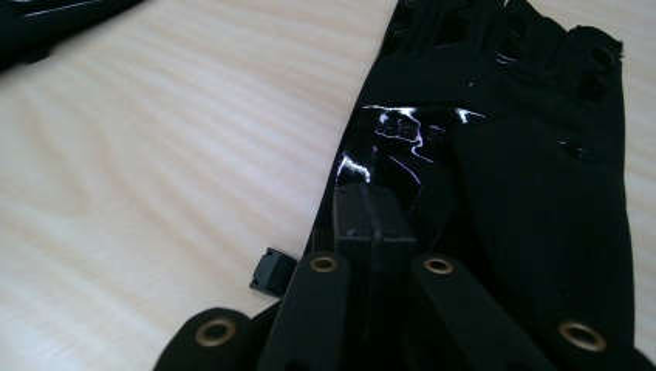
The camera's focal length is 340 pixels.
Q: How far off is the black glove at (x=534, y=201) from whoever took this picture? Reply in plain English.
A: The black glove at (x=534, y=201) sits 9.4 centimetres from the camera.
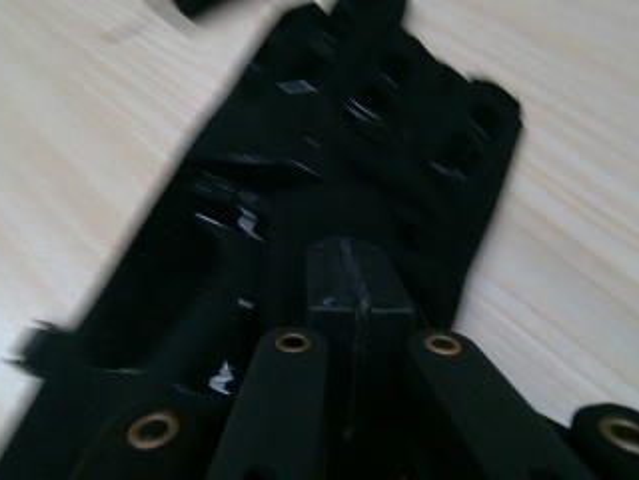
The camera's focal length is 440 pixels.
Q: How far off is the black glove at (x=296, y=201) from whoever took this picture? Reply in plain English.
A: The black glove at (x=296, y=201) sits 12.5 centimetres from the camera.
